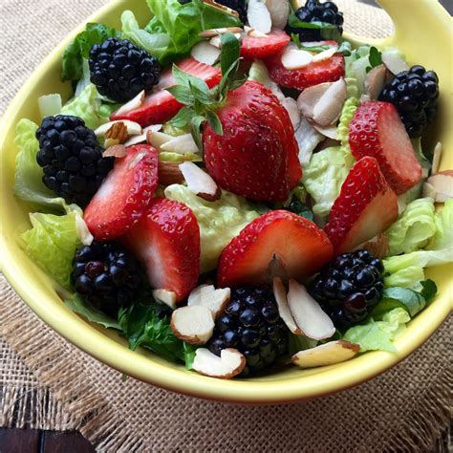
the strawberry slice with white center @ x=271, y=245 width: 2 centimeters.
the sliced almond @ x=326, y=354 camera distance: 31 centimeters.
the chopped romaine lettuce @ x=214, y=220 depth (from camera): 33 centimeters.
